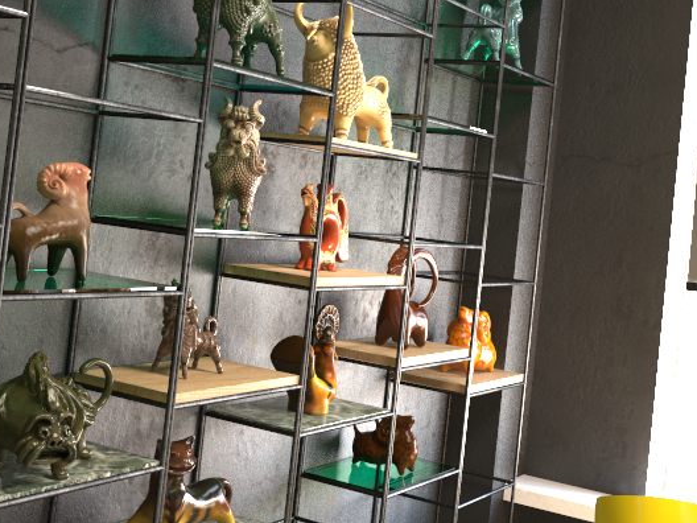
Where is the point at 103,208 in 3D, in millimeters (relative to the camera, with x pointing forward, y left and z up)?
(2430, 514, 111)

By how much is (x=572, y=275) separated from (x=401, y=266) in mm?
1160

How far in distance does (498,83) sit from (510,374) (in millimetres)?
1017

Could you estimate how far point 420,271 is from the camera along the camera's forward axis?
385cm

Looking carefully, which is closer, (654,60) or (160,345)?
(160,345)

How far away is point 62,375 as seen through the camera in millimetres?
2392

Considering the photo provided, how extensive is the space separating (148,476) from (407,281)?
87 cm

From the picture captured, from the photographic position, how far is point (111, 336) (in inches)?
98.8

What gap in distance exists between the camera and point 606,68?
13.9 ft

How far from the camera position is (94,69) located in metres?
2.35

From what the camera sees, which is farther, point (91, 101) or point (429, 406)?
point (429, 406)

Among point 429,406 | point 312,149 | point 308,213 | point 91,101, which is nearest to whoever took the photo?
point 91,101

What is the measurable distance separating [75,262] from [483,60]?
7.08 ft

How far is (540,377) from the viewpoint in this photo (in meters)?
4.35

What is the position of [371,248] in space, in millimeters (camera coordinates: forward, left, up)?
(3524, -68, 39)

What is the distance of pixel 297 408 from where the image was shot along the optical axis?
2711 mm

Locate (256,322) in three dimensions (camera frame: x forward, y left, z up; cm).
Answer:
(301, 24, -16)

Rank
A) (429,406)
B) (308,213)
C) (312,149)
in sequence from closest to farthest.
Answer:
(308,213), (312,149), (429,406)

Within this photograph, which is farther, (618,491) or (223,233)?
(618,491)

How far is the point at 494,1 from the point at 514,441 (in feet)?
5.09

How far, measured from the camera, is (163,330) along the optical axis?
249 cm

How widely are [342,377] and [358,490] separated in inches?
14.7

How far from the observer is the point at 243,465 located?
3.05m
